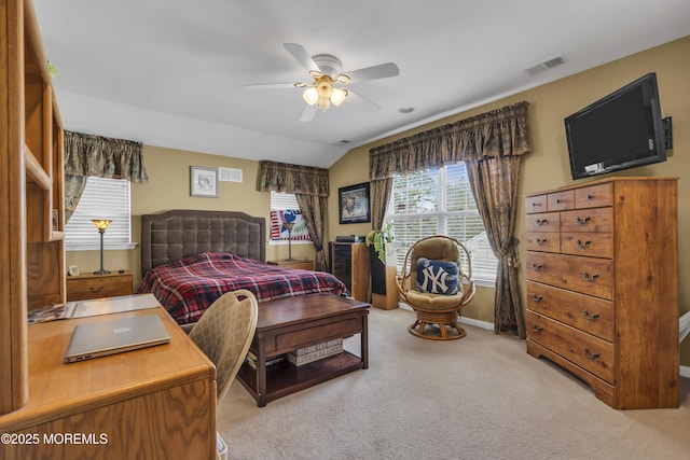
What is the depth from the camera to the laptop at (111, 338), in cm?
109.2
